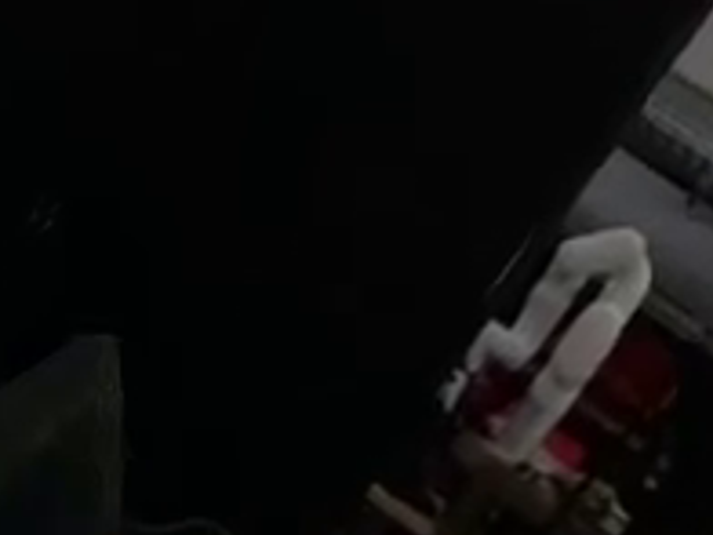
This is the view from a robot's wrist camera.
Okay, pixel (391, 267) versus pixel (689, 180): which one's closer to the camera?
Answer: Pixel (391, 267).
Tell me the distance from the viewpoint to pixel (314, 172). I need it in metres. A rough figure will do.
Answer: 1.4 metres.
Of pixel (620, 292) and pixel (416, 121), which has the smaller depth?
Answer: Pixel (416, 121).
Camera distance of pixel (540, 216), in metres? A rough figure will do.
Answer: 1.4 metres.
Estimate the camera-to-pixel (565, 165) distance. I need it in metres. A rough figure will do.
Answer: 1.4 metres.
